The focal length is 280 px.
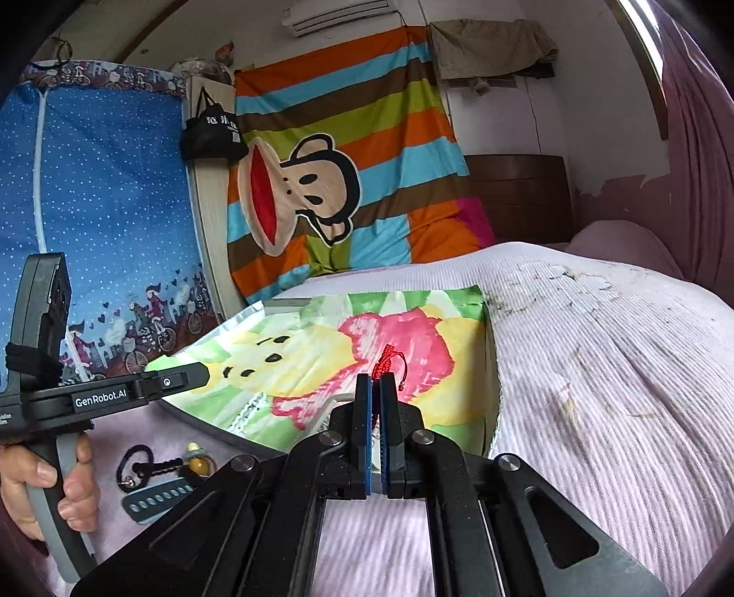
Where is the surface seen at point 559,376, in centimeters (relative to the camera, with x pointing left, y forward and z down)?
(-16.2, 19.5, 5.6)

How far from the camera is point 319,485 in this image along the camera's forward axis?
0.061 meters

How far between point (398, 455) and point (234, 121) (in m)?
1.576

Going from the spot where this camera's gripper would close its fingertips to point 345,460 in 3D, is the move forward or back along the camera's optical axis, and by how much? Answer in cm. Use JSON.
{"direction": "back", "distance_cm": 5.6}

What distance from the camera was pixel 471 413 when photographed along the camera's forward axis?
0.673 ft

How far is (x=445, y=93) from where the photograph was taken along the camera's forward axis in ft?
4.172

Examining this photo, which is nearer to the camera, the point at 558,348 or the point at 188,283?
the point at 558,348

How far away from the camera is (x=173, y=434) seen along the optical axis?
0.212 meters

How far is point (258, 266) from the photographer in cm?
132.7

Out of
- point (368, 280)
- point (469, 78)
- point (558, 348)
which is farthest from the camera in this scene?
point (469, 78)

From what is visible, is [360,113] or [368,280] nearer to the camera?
[368,280]

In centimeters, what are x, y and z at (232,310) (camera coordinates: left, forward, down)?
(72.6, 138.2, 0.4)

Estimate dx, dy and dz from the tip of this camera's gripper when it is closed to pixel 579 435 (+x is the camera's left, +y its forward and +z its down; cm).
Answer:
(-13.9, 0.6, 4.7)

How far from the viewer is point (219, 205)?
126.1 cm

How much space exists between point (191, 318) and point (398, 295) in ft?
3.390

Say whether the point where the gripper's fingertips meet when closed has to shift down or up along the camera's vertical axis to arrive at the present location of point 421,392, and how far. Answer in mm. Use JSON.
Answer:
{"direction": "down", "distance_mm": 37}

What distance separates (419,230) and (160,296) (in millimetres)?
1130

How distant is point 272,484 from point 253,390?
0.776 feet

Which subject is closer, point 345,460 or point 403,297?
point 345,460

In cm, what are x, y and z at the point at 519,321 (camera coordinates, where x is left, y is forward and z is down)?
(-17.1, 28.7, 1.3)

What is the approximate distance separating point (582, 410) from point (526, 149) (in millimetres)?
1658

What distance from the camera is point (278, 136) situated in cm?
135.2

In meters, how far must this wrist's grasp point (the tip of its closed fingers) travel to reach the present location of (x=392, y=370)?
0.153

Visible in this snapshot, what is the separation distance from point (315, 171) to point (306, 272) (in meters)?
0.597

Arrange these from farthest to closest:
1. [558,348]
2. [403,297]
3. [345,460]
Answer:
[403,297] > [558,348] > [345,460]

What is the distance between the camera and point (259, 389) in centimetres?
27.5

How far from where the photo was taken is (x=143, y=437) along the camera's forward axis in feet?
0.655
